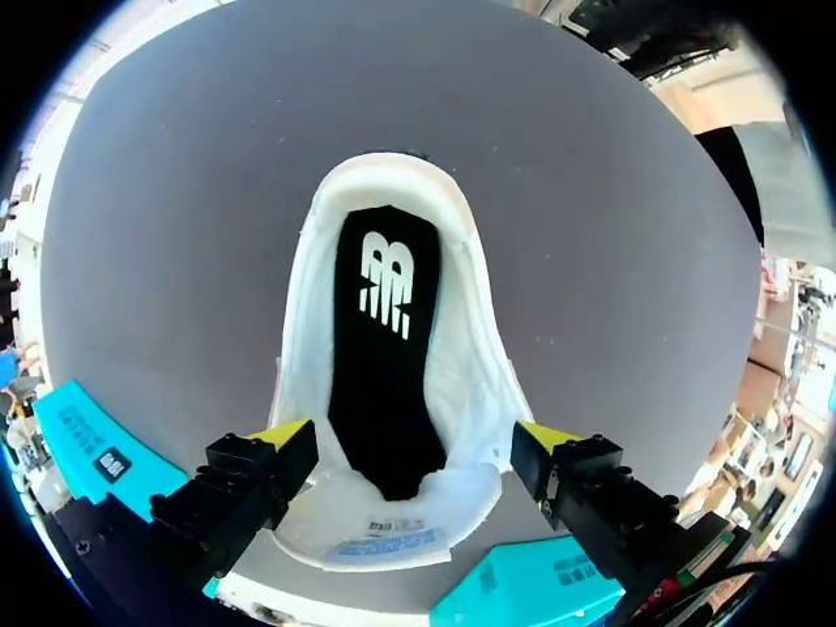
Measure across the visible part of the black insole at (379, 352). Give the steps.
True size: about 5.6 cm
Opposite edges: (333, 354), (426, 352)
Size in pixels = sqrt((426 - 333)^2 + (354 - 352)^2) = 93 px
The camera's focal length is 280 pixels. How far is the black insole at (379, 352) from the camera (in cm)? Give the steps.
Distance = focal length * true size / size in pixels = 280 * 5.6 / 93 = 16.9 cm
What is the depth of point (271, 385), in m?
0.20
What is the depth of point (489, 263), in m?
0.19
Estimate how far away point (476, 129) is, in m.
0.17
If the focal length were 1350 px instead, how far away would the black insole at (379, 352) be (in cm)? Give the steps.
Distance = focal length * true size / size in pixels = 1350 * 5.6 / 93 = 81.3 cm
